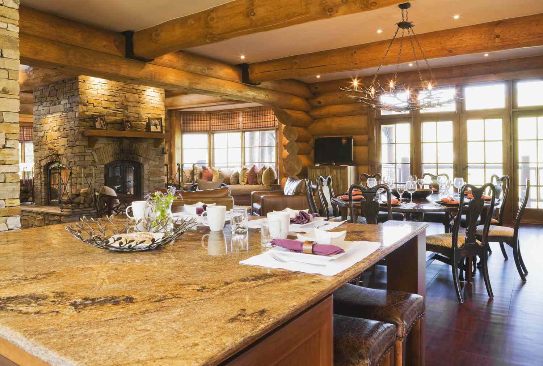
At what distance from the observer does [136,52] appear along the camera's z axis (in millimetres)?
5070

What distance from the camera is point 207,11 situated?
4348mm

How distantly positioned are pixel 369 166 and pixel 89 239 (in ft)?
24.4

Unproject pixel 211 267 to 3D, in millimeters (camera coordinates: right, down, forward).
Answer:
(-178, 253, 1203)

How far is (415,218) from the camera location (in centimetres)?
528

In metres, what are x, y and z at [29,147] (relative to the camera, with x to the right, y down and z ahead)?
(-7.12, -1.03, 11.83)

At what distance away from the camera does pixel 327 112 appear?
8688 mm

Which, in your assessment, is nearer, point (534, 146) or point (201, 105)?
point (534, 146)

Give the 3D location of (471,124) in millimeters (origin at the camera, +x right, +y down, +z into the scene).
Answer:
(3697, -1077, 7438)

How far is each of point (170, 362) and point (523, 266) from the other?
4.29 metres

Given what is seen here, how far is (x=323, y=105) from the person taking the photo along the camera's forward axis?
8.78 m

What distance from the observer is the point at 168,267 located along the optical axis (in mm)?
1211

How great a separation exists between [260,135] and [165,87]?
5.16m

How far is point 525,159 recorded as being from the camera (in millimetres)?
7039

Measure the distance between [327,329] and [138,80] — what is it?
200 inches

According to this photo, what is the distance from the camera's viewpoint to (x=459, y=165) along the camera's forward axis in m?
7.53

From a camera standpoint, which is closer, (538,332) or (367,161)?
(538,332)

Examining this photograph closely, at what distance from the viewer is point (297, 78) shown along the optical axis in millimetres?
8320

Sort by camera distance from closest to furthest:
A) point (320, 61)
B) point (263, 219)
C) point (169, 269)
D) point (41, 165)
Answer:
point (169, 269) < point (263, 219) < point (320, 61) < point (41, 165)

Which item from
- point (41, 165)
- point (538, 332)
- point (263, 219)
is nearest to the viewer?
point (263, 219)

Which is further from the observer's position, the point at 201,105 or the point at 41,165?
the point at 201,105

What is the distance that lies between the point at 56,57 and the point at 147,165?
3.79 m

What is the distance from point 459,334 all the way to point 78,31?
484 cm
